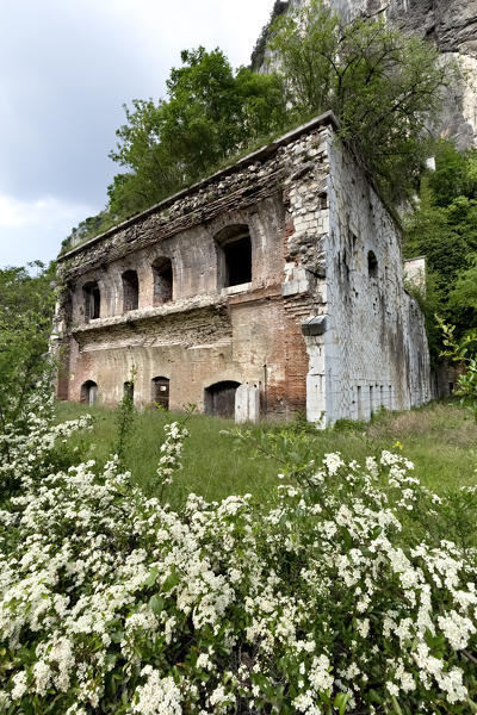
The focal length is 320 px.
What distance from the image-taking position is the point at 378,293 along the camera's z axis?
10.6 metres

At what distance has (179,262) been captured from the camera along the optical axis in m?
9.98

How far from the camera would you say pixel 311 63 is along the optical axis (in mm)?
9156

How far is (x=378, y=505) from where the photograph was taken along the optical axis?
1.92 meters

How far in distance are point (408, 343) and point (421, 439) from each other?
9.09m

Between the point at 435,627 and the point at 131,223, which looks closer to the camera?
the point at 435,627

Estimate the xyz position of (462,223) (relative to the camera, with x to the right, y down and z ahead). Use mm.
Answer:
(14047, -8428, 20234)

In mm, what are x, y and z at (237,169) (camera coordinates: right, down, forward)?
(-16, -5034, 8633)

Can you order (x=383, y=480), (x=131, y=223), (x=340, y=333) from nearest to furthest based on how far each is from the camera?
(x=383, y=480), (x=340, y=333), (x=131, y=223)

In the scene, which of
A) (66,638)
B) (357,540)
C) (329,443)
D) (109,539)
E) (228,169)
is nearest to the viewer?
(66,638)

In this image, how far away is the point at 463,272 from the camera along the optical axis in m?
16.5

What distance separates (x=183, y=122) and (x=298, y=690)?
55.5 feet

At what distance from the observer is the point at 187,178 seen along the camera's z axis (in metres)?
14.1

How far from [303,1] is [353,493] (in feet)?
179

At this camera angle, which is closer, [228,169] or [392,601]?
[392,601]

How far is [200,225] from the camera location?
371 inches

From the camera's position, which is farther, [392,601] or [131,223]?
[131,223]

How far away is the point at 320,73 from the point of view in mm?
9219

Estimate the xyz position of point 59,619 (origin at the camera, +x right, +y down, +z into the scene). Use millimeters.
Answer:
(-928, 1354, 1666)

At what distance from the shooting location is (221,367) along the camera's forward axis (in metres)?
8.59

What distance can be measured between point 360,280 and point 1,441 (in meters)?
8.70

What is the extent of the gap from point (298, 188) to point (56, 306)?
11633mm

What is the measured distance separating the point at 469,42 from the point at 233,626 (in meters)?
43.2
